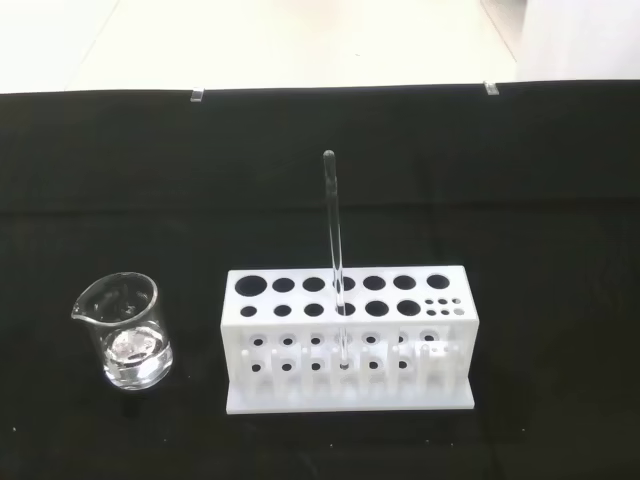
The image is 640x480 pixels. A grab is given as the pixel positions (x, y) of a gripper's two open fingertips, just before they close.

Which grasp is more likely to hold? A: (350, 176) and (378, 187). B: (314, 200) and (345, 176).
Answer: B

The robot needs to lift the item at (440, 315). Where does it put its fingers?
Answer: [[321, 177], [348, 189]]

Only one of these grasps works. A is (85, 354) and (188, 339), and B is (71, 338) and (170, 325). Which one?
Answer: B

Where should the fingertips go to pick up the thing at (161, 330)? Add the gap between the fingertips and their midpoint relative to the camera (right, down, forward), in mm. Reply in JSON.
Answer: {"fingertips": [[70, 337], [169, 303]], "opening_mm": 90, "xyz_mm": [-186, 74, 568]}

